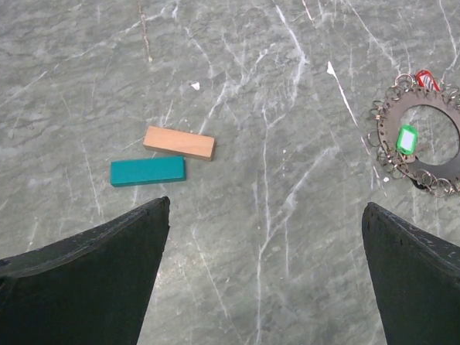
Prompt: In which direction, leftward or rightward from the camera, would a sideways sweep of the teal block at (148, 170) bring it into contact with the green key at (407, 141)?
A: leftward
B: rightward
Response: B

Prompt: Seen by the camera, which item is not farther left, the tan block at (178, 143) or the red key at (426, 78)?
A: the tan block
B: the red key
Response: B

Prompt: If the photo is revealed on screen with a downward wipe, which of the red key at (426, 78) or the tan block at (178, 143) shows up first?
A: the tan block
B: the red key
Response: B

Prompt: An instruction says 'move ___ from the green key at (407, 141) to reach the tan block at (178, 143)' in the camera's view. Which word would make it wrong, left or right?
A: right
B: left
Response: A

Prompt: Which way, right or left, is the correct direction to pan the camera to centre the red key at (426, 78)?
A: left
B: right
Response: B

